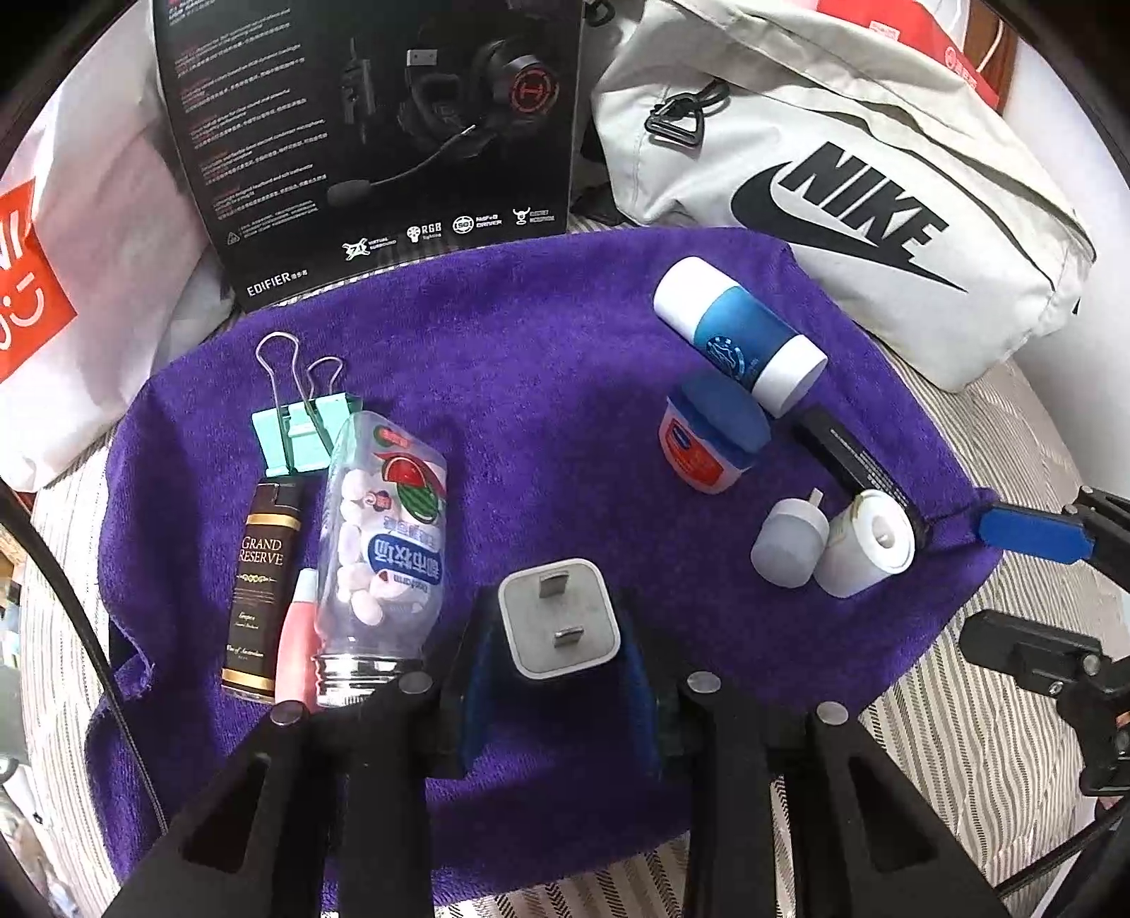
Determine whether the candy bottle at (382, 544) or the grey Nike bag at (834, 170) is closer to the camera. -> the candy bottle
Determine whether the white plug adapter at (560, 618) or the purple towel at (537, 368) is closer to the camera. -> the white plug adapter
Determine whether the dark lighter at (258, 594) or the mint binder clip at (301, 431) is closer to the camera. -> the dark lighter
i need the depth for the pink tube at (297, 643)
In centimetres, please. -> 10.2 centimetres
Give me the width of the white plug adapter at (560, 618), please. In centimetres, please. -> 2.7 centimetres
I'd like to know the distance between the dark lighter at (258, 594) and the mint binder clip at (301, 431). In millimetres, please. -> 60 millimetres
